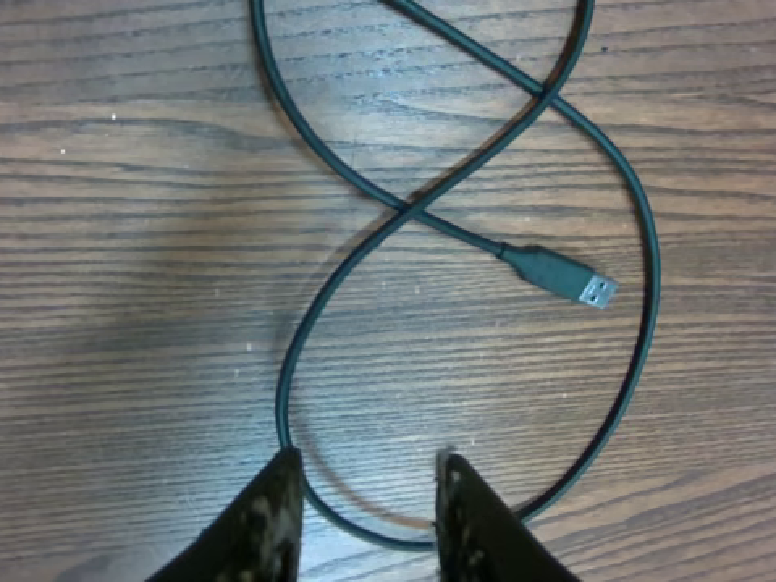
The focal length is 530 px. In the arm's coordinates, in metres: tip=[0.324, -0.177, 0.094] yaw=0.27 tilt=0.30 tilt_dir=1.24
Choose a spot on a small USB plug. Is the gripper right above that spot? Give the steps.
Small USB plug: pixel (547, 269)
Going straight down, the gripper lands at: (328, 327)
Offset right in the image ≈ 0.083 m
Offset up in the image ≈ 0.021 m
Image right, in the arm's axes = (cos(yaw), sin(yaw)) = (cos(0.27), sin(0.27)) = (0.964, 0.267)
Image up, in the arm's axes = (-sin(yaw), cos(yaw)) = (-0.267, 0.964)
Move = offset right × image right + offset up × image up = 0.083 × (0.964, 0.267) + 0.021 × (-0.267, 0.964) = (0.074, 0.042) m
Goal = tip + move = (0.324, -0.177) + (0.074, 0.042) = (0.398, -0.135) m
Length of the move = √(0.074² + 0.042²) = 0.085 m
Lined up (within 0.02 m)? 0.085 ≥ 0.02, so no
